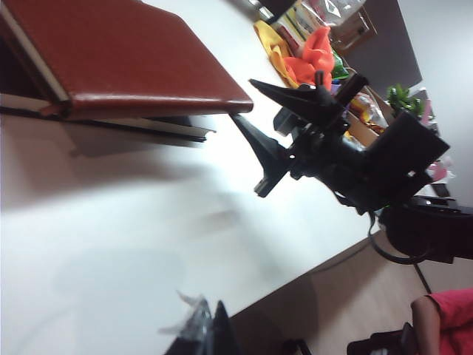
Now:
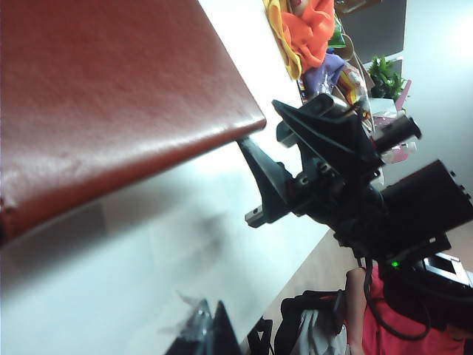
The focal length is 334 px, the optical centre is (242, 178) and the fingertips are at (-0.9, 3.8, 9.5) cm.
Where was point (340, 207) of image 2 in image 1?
[321, 155]
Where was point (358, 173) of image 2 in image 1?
[323, 118]
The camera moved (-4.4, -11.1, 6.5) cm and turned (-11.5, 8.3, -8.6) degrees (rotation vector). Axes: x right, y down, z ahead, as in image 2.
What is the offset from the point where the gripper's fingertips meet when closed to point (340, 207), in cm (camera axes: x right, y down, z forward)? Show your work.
Match in image 1: (321, 155)
Lens distortion: small
Without the rotation = (321, 155) rotated by (11.5, -8.3, 8.6) degrees = (281, 96)
Shift in y = 96 - 207 = -111 px
Pixels from centre = 96 - 178 = -82 px
Depth = (focal length × move down - pixels from centre × move ahead) / shift = (334 × (-11.1) - (-82) × 6.5) / (-111) = (-3707.4 - (-533)) / (-111) = -3174.4 / (-111) = 28.6 cm
Right of the camera = (x - centre x) × depth / focal length = (340 - 242) × 28.6 / 334 = 8.4 cm
Down from the camera = (y - centre y) × depth / focal length = (207 - 178) × 28.6 / 334 = 2.5 cm
From the fingertips = (right, down, depth) - fingertips = (8.4, 2.5, 28.6) - (-0.9, 3.8, 9.5) = (9.3, -1.3, 19.1) cm
Is that point where the fingertips would close? no
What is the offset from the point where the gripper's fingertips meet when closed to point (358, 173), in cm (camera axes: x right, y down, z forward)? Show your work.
Match in image 1: (323, 118)
Lens distortion: small
Without the rotation = (323, 118) rotated by (11.5, -8.3, 8.6) degrees = (290, 58)
Shift in y = 58 - 173 = -115 px
Pixels from centre = 58 - 178 = -120 px
Depth = (focal length × move down - pixels from centre × move ahead) / shift = (334 × (-11.1) - (-120) × 6.5) / (-115) = (-3707.4 - (-780)) / (-115) = -2927.4 / (-115) = 25.5 cm
Right of the camera ≈ 8.7 cm
Down from the camera ≈ -0.4 cm
From the fingertips = (right, down, depth) - fingertips = (8.7, -0.4, 25.5) - (-0.9, 3.8, 9.5) = (9.6, -4.2, 16.0) cm
Is that point where the fingertips would close? no
